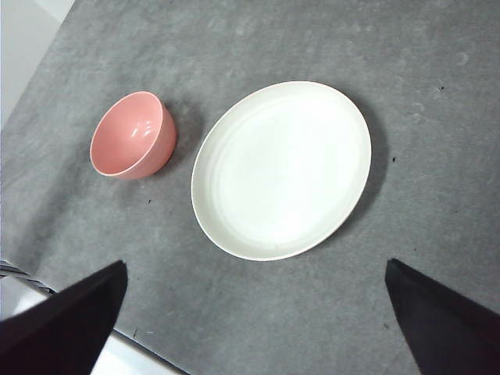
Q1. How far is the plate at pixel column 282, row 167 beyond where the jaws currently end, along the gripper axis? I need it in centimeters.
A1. 25.5

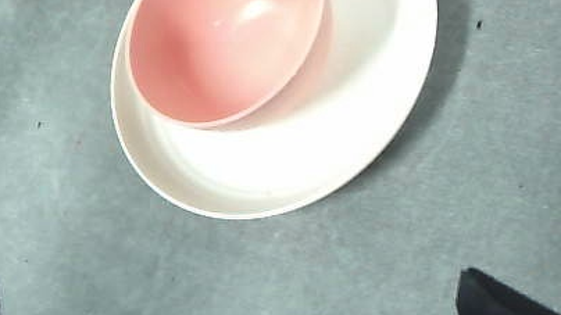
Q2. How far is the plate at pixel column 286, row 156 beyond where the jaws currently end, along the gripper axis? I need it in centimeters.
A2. 21.4

